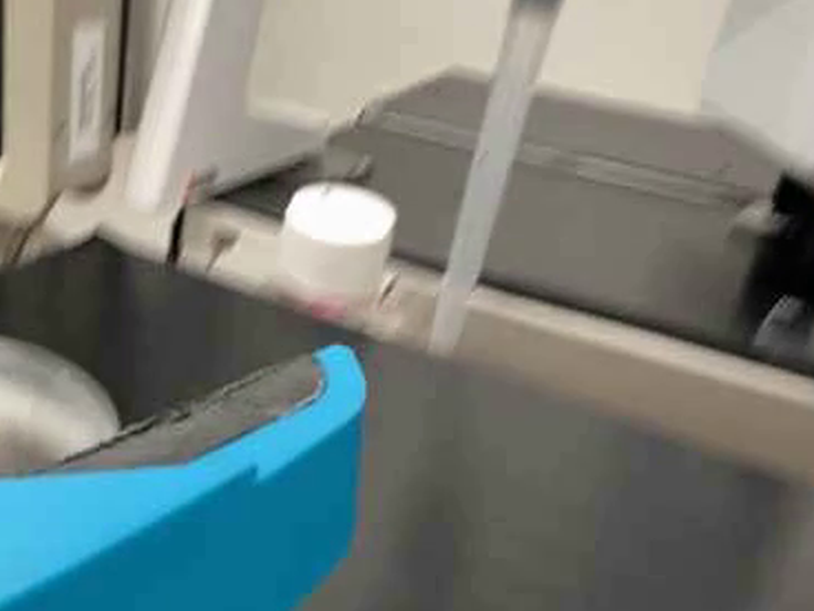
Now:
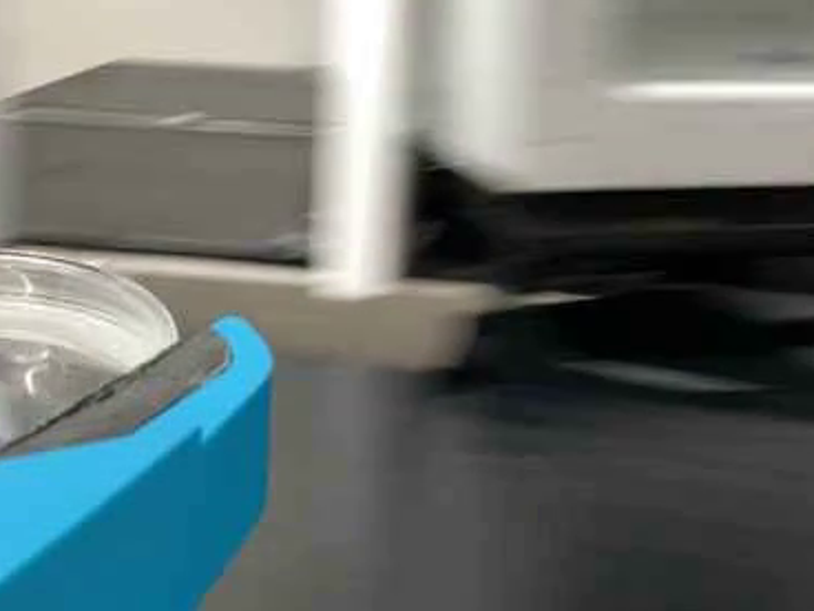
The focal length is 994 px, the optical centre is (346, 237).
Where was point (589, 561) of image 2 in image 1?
out of view
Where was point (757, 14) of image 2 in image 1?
out of view
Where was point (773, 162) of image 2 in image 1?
out of view
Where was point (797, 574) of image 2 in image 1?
out of view
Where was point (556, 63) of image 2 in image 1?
out of view
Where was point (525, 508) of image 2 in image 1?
out of view
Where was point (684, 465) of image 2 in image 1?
out of view
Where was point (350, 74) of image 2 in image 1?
out of view
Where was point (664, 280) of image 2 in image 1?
out of view
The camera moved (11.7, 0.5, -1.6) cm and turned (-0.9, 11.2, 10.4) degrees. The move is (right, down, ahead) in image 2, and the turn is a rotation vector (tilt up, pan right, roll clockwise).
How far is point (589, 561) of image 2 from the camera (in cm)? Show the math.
In image 1: out of view, so can't triangulate
Depth ≈ 23.0 cm
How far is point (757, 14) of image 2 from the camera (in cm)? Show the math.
In image 1: out of view, so can't triangulate
Depth ≈ 62.0 cm
